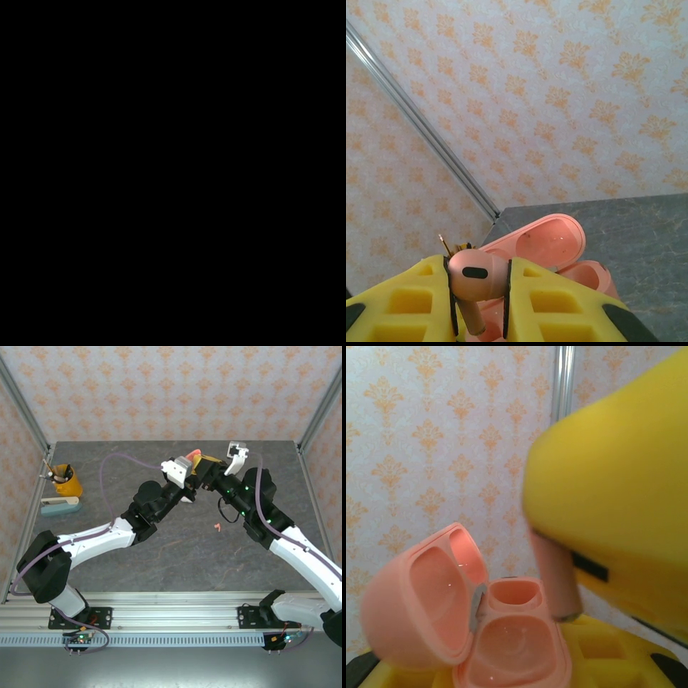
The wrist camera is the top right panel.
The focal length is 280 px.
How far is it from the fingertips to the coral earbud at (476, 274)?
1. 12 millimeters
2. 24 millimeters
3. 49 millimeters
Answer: 1
